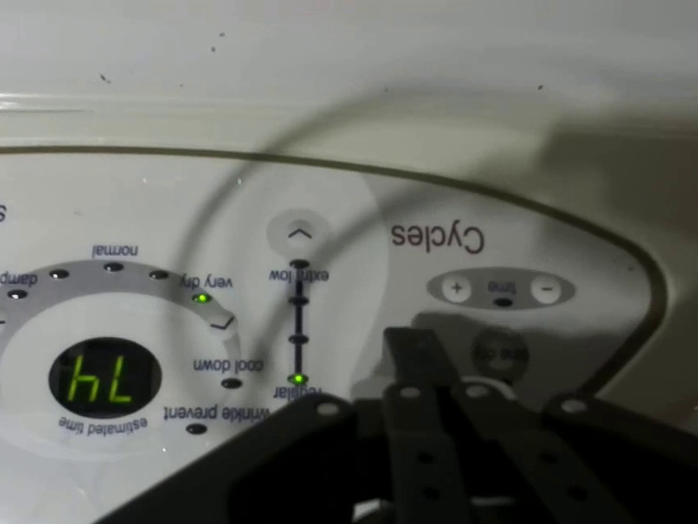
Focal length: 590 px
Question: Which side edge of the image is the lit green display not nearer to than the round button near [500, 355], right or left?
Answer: right

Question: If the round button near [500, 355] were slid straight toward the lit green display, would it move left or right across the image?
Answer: left

